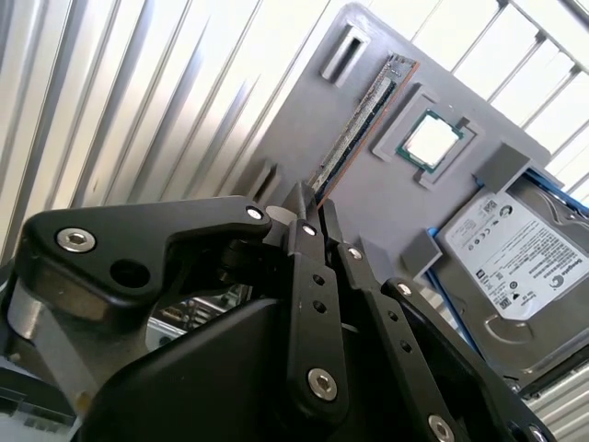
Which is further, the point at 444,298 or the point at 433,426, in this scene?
the point at 444,298

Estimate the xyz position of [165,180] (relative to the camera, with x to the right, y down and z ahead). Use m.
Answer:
(-0.106, -0.033, 0.301)

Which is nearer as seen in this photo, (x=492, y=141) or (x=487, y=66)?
(x=487, y=66)

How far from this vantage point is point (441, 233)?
30.9 centimetres

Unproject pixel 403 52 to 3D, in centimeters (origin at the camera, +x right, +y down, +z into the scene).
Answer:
(7.6, -11.7, 25.1)

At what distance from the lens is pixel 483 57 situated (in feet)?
0.847

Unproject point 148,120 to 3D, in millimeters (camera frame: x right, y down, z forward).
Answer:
(-111, -76, 277)

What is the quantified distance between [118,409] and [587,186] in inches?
15.03

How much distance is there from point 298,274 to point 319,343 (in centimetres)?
2.2

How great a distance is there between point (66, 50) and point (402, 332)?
0.289 metres

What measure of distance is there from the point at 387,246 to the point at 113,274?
11.33 inches

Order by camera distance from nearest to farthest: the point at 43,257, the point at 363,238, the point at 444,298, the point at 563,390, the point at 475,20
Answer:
the point at 43,257
the point at 475,20
the point at 444,298
the point at 363,238
the point at 563,390

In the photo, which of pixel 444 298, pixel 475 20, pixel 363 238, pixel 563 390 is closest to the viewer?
pixel 475 20

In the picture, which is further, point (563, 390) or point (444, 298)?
point (563, 390)

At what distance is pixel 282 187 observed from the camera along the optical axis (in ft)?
0.982

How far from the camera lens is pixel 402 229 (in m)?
0.320

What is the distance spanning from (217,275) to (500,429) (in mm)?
76

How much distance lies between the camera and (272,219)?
4.96 inches

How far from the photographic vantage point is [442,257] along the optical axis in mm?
298

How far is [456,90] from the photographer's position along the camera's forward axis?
0.263 m

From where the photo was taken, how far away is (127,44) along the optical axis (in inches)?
9.90

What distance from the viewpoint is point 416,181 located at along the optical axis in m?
0.298
